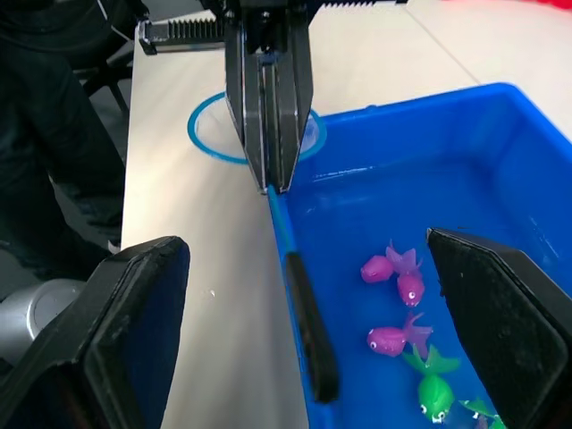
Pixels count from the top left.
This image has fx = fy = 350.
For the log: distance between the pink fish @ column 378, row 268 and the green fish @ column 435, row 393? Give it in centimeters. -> 8.3 cm
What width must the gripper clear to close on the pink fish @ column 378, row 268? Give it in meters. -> 0.022 m
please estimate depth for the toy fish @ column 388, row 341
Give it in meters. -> 0.213 m
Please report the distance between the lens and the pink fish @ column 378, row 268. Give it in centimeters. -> 24.5 cm
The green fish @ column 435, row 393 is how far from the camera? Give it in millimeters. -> 191 mm
